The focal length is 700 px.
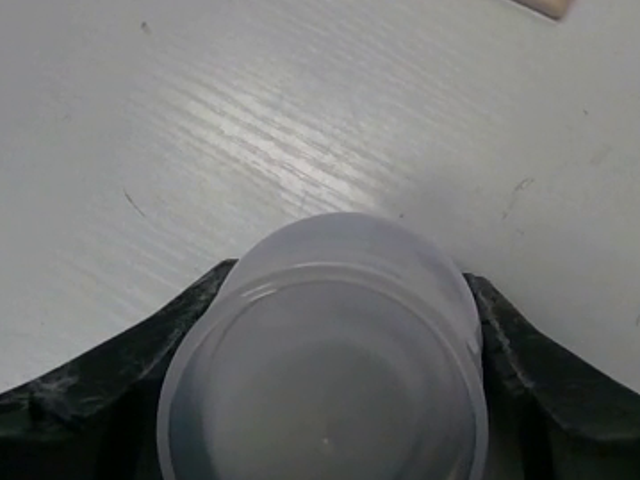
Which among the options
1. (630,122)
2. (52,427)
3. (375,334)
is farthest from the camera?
(630,122)

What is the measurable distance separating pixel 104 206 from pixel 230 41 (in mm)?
67

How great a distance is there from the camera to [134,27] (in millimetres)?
231

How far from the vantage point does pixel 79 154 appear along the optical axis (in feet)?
0.765

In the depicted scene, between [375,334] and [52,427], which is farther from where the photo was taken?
[375,334]

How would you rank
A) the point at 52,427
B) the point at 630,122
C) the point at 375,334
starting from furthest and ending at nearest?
the point at 630,122 > the point at 375,334 > the point at 52,427

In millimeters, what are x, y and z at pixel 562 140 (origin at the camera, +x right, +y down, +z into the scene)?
(77, -32, 217)

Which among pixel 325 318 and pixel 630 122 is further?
pixel 630 122

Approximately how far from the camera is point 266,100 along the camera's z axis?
227mm

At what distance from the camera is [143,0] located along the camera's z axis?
9.06 inches

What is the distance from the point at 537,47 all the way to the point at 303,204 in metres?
0.090

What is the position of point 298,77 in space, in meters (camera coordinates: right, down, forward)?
(-0.007, -0.052, 0.225)

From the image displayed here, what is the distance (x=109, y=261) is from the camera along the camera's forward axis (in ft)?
0.763

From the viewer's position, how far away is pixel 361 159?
0.734ft

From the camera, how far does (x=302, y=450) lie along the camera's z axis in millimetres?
89

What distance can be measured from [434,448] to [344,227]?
0.130ft

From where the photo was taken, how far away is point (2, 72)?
0.236 meters

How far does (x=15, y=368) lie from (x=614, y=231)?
19.8 cm

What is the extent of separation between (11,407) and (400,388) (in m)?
0.045

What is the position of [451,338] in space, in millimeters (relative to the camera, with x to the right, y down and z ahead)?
(18, 13, 94)

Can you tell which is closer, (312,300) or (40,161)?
(312,300)

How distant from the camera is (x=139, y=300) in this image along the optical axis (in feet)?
0.760
